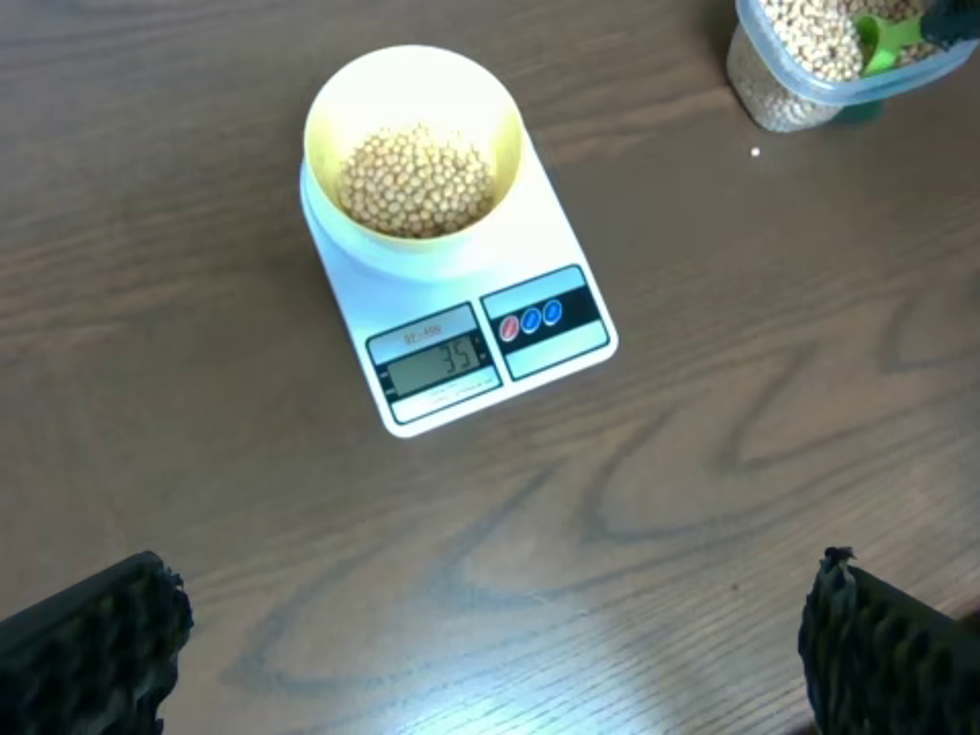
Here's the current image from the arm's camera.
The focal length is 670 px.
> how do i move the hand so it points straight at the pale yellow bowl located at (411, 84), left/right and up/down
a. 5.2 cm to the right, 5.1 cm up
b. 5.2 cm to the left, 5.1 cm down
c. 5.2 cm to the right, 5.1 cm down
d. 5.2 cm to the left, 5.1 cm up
d.
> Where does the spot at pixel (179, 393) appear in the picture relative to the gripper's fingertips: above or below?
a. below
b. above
b.
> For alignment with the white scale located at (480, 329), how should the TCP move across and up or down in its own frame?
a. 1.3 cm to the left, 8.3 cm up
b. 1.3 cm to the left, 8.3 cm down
b.
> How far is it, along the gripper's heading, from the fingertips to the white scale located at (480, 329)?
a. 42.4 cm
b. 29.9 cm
b.
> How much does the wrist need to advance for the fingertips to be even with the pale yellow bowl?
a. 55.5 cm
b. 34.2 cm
b.
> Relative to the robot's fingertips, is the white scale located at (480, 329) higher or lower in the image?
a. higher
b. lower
a.
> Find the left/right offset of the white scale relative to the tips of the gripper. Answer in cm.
1.3 cm to the left.
